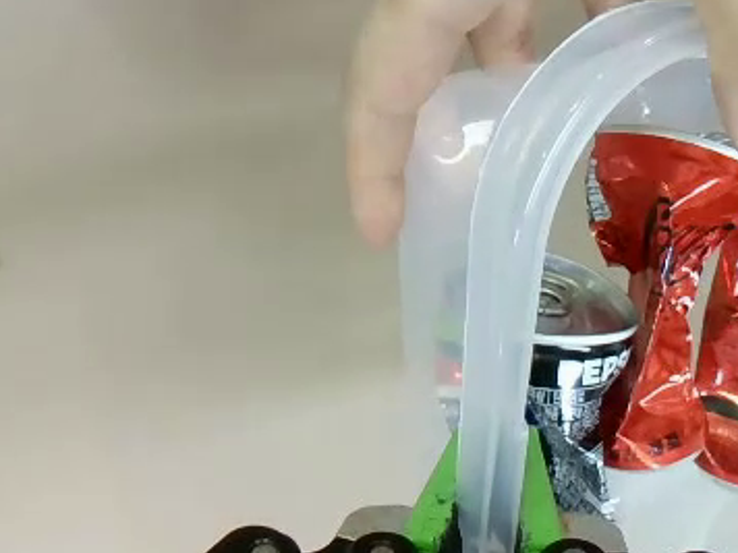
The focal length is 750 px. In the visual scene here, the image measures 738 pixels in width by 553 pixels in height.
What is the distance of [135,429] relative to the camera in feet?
1.23

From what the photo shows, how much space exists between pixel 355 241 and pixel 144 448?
156 millimetres

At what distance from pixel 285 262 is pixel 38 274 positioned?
122mm

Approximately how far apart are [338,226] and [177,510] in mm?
180

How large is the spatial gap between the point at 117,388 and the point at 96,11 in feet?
0.59

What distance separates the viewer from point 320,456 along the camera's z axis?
0.42 meters

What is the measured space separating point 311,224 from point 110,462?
164 millimetres

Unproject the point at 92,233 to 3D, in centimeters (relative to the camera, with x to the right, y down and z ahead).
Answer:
(-12.9, -2.0, 33.6)

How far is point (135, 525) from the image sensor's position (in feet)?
1.28

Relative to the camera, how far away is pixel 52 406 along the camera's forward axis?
352 mm

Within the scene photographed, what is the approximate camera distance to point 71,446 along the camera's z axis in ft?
1.19

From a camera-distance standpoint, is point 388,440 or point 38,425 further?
point 388,440

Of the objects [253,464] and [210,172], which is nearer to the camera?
[210,172]

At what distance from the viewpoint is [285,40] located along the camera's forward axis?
0.34 m

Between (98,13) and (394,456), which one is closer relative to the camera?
(98,13)

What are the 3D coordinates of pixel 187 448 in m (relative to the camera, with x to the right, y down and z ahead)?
(-0.098, 0.091, 0.387)

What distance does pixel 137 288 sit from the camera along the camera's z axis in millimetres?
352

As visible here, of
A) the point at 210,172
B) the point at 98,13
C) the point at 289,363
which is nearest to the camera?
the point at 98,13

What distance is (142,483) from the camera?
0.38 meters

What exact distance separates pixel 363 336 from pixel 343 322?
0.63 inches

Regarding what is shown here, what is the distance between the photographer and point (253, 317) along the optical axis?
0.38 metres

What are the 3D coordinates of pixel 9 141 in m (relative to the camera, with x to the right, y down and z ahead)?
(-0.162, -0.060, 0.308)

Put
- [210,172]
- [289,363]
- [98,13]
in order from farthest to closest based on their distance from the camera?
1. [289,363]
2. [210,172]
3. [98,13]
